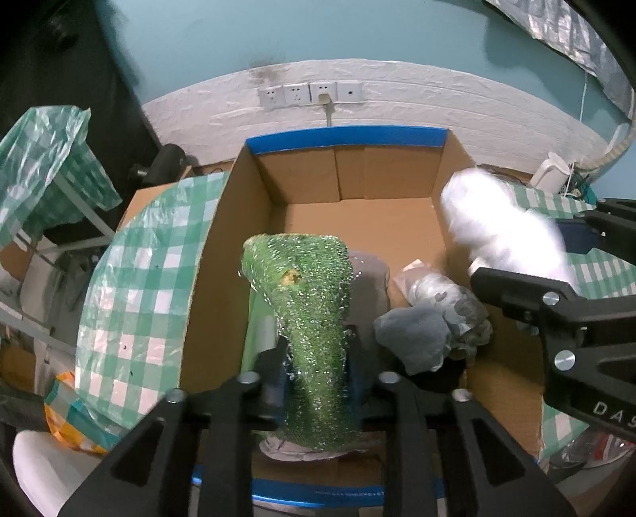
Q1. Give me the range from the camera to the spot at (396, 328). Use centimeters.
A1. 15.8

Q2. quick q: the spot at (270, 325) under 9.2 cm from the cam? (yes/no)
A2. No.

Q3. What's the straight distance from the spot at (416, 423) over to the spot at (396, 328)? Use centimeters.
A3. 10.8

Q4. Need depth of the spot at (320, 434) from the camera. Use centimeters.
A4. 8.3

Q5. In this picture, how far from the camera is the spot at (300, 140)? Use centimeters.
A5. 23.4

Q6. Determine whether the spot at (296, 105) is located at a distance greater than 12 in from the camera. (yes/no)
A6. Yes.

